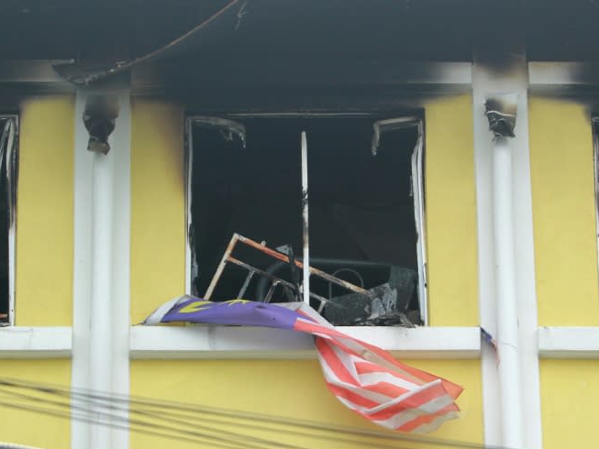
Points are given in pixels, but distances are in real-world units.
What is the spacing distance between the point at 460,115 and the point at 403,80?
502 mm

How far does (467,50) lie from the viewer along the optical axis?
1538 centimetres

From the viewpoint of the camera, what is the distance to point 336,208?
1847 cm

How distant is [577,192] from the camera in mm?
14933

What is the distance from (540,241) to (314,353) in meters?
1.90

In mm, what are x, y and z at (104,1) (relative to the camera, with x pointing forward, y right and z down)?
(15045, -1441, -1647)

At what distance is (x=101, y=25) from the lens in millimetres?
15233

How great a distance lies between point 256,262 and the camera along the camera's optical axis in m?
19.1

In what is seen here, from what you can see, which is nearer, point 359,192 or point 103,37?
point 103,37

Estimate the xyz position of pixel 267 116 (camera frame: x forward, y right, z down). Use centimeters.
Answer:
(1559, -25, -82)

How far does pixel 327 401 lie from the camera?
14.2m

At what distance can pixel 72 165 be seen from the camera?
15072 mm

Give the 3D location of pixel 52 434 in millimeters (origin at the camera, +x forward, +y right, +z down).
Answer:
(14107, -1705, 1455)

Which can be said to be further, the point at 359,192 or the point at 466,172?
the point at 359,192

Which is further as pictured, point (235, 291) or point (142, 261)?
point (235, 291)

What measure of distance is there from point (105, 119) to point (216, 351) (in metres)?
1.96

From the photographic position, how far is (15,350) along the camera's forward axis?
14.2 metres

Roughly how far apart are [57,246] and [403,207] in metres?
4.17

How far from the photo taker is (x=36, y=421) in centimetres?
1413

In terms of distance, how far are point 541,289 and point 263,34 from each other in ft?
9.32

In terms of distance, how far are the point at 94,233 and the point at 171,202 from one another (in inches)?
31.3
